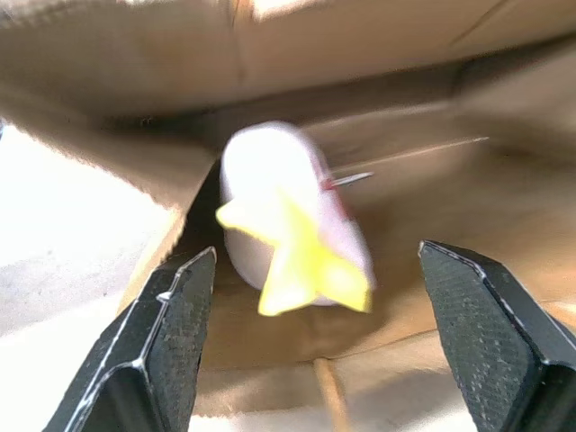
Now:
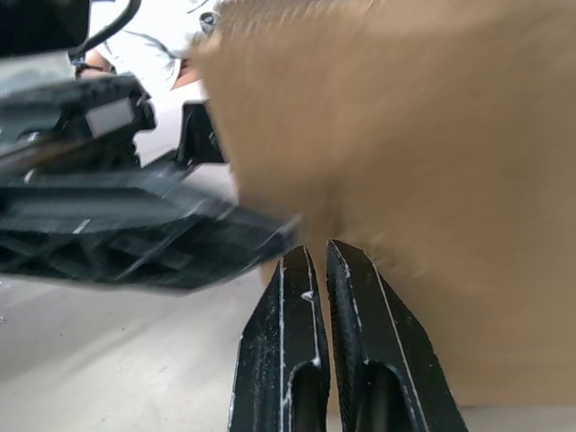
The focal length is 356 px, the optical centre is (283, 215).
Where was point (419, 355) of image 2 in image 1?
on the gripper
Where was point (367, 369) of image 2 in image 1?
on the gripper
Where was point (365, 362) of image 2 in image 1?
on the gripper
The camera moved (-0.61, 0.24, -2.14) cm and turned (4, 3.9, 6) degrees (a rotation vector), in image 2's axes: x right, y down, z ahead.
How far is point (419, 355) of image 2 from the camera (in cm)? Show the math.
Match in image 1: it moves with the camera, so can't triangulate
Depth by eye ≈ 6.1 cm
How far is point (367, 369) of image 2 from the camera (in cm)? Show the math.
Match in image 1: it moves with the camera, so can't triangulate
Depth by eye ≈ 6.0 cm
